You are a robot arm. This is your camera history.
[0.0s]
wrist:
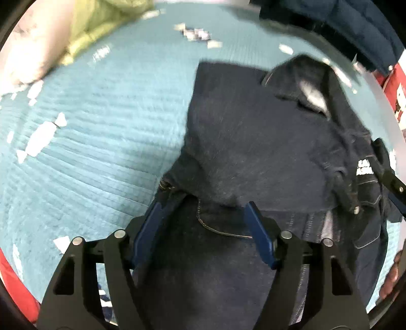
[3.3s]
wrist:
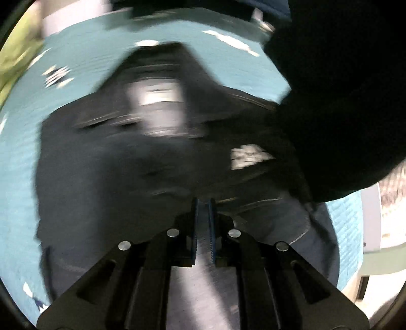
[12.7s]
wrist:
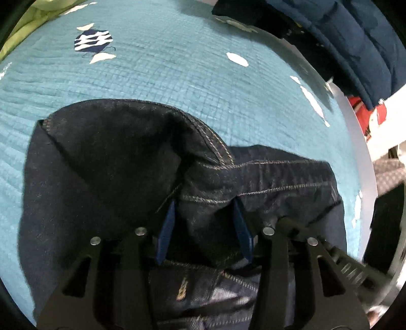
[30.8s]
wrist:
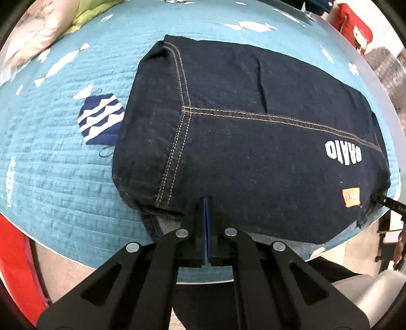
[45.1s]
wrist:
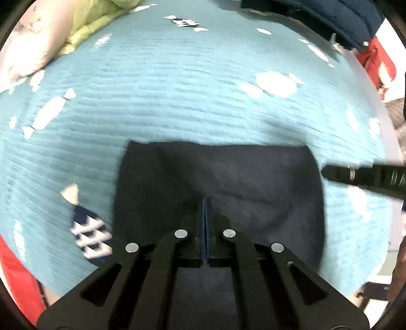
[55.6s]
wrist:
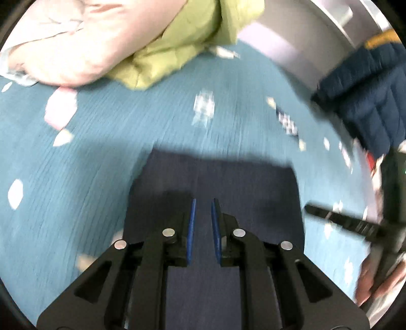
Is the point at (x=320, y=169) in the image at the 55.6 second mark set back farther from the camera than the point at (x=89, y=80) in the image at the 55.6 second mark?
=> yes
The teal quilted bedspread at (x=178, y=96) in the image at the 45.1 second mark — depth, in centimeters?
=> I'd say 23.0cm.
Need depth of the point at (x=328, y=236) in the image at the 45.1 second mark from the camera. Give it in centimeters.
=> Roughly 18.4cm.
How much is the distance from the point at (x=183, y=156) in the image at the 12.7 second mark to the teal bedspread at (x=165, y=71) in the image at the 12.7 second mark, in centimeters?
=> approx 12.0cm
